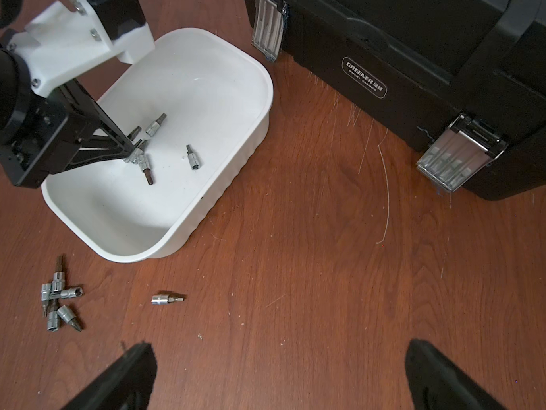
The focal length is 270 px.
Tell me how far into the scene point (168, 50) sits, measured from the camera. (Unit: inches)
13.2

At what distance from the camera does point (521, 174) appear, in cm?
22.9

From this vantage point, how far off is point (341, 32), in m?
0.256

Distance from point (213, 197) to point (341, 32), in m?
0.200

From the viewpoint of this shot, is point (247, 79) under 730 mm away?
yes

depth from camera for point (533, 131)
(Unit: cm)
19.4

